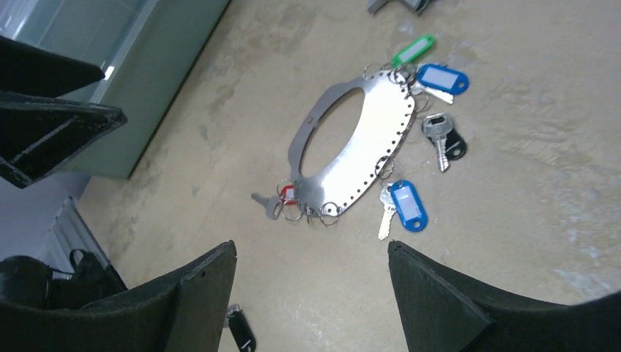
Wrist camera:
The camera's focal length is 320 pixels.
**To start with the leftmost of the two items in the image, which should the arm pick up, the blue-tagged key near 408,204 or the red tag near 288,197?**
the red tag

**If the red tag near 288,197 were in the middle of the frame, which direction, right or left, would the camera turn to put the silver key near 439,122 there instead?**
right

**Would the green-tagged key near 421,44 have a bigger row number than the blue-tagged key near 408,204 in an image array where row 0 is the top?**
no

